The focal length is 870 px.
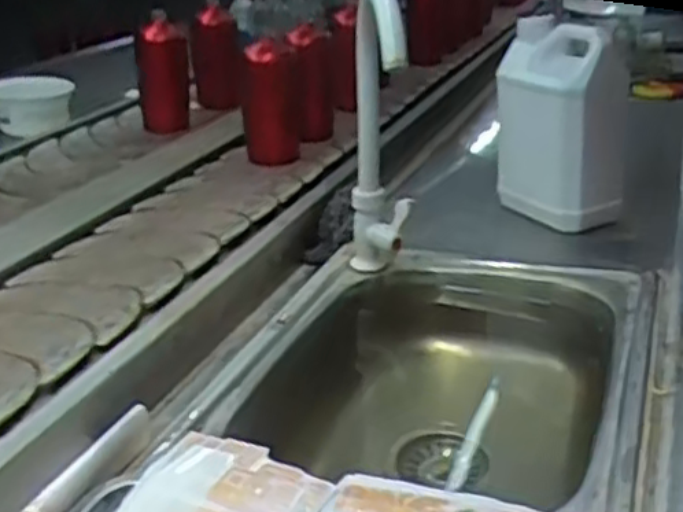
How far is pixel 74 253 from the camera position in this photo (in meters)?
0.98

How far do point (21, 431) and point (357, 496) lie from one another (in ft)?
0.89

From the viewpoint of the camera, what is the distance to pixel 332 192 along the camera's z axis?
112.3cm

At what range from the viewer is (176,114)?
1.51m

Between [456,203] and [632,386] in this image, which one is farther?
[456,203]

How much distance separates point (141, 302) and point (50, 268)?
16.8 centimetres

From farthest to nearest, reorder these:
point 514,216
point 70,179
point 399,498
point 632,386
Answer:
point 70,179
point 514,216
point 632,386
point 399,498

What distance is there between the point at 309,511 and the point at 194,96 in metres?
1.23

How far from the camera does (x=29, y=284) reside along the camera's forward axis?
0.90 m

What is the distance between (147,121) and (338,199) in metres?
0.59

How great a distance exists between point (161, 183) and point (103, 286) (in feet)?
1.00

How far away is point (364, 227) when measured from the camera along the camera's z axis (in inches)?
37.61

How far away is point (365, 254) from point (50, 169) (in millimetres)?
553

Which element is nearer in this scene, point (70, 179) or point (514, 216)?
point (514, 216)

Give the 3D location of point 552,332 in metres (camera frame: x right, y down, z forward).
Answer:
(0.231, 0.084, 0.941)

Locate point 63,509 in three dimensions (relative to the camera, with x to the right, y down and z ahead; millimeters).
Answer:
(-182, 167, 570)

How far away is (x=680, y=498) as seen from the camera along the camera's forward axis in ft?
1.86

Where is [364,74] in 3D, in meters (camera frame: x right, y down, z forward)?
(0.025, -0.201, 0.964)

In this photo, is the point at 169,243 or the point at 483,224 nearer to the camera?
the point at 169,243

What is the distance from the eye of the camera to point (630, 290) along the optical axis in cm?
86.0

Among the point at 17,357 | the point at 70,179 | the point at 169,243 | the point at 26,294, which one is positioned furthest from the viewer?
the point at 70,179

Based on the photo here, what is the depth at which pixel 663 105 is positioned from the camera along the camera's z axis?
170.2cm

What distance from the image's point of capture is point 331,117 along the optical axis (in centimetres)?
162.1
